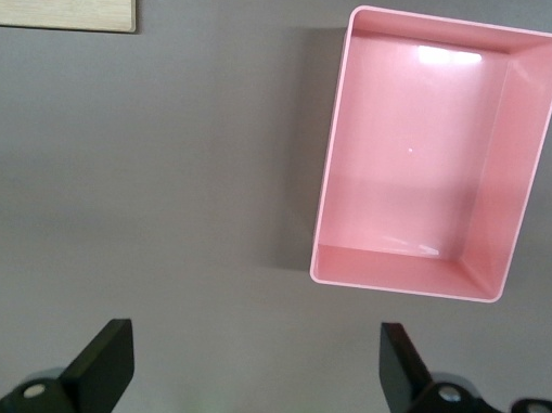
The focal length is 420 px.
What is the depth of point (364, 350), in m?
0.641
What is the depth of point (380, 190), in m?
0.583
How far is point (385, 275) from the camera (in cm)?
53.8
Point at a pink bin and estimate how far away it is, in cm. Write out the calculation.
Position in the image: (445, 100)
Edges: (330, 141), (533, 173)
Apparent size = sqrt((533 - 330)**2 + (173 - 141)**2) = 206 px
Real size ~ 24.9 cm
Distance from the camera = focal length * real size / apparent size = 420 * 24.9 / 206 = 50.8 cm
